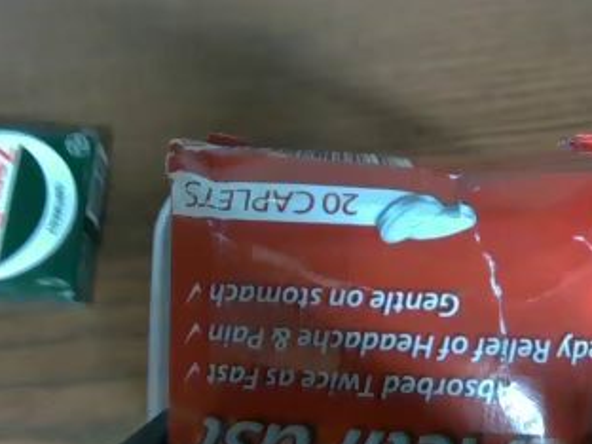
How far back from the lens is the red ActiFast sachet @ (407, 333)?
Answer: Roughly 0.071 m
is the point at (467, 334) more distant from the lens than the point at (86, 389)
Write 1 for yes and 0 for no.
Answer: 0
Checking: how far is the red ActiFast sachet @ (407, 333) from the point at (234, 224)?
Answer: Roughly 0.024 m
